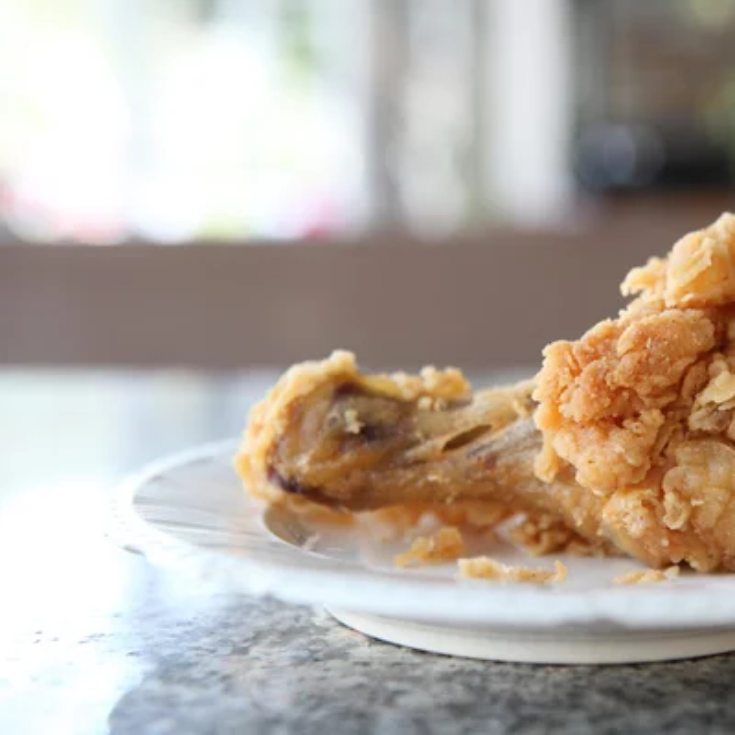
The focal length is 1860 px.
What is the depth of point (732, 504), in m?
0.330
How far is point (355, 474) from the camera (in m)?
0.356
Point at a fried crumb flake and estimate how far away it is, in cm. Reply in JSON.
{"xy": [509, 572], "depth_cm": 33.0}
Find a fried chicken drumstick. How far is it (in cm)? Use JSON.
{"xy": [638, 416], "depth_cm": 33.5}
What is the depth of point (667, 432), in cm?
33.7
